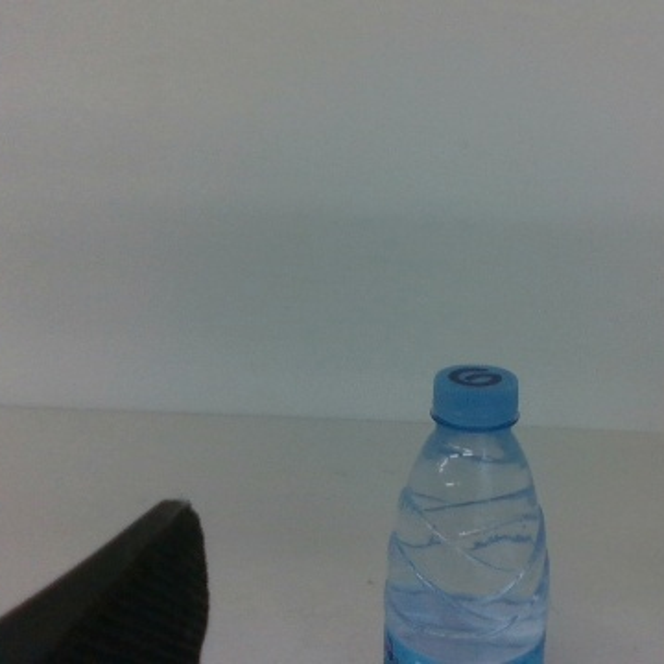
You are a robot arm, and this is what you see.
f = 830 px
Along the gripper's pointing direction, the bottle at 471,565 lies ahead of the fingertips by 15.2 cm.
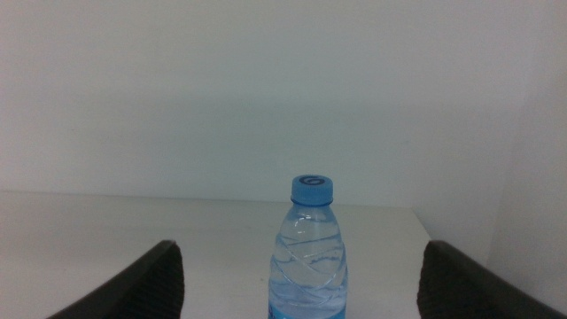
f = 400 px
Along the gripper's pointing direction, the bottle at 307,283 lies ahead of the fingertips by 14.7 cm.
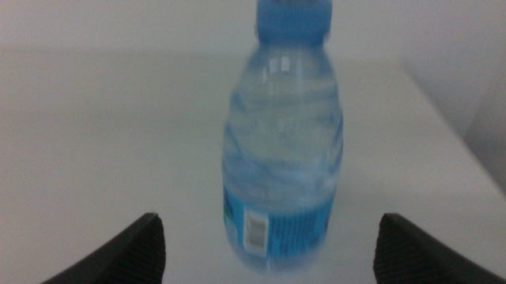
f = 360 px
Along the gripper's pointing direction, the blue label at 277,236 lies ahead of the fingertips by 6.5 cm.
